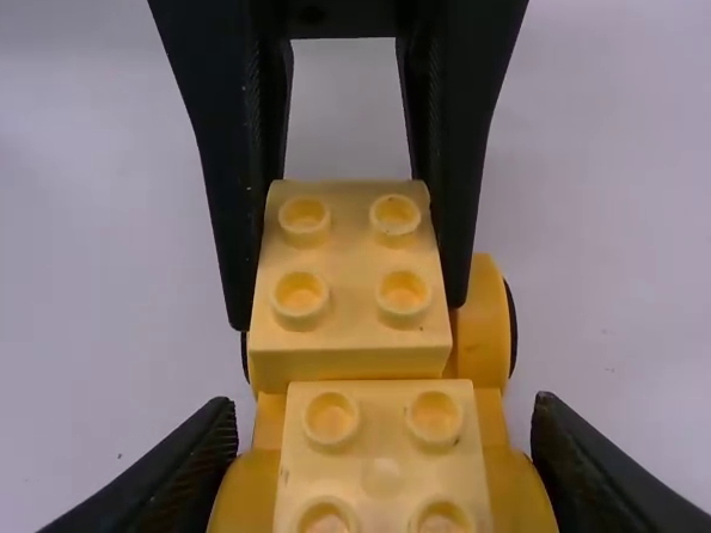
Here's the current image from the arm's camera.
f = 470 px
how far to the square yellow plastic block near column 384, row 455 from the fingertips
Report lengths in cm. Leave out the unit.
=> 2.6
